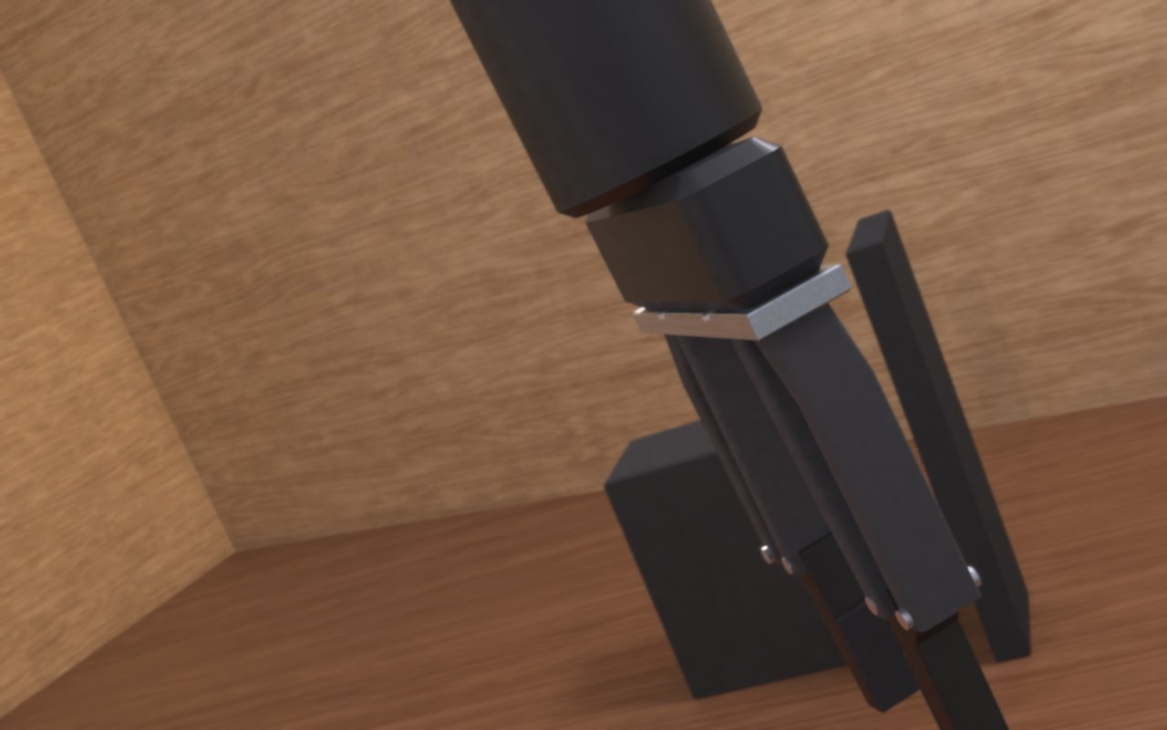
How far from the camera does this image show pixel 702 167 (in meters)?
0.290

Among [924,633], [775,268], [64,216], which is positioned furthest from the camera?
[64,216]

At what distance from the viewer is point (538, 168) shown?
322 millimetres

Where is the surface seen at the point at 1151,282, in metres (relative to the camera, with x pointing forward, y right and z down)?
(2.527, 0.987, -0.143)

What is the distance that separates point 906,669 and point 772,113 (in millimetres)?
2482

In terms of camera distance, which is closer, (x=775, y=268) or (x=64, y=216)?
(x=775, y=268)

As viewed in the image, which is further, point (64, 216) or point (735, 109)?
point (64, 216)

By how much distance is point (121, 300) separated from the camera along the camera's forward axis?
400.7cm

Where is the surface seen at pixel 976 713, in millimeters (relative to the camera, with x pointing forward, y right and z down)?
(321, 87, 77)

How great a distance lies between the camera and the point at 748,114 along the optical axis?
312 mm

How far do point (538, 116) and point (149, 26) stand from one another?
347.7 centimetres

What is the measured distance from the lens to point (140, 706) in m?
3.216

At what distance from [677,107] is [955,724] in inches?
5.80

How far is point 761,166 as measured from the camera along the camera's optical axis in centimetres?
28.9

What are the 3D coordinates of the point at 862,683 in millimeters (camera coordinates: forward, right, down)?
(372, 71, 81)

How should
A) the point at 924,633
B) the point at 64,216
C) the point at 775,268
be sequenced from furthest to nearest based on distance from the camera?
the point at 64,216 > the point at 924,633 > the point at 775,268

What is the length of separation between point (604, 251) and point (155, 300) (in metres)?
3.759

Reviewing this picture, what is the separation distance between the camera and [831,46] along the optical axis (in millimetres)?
2657

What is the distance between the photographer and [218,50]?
3.448m

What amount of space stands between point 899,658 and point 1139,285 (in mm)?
2357

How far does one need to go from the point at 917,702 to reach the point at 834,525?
5.692 ft

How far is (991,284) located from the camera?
268.0cm

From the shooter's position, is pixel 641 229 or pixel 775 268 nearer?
pixel 775 268
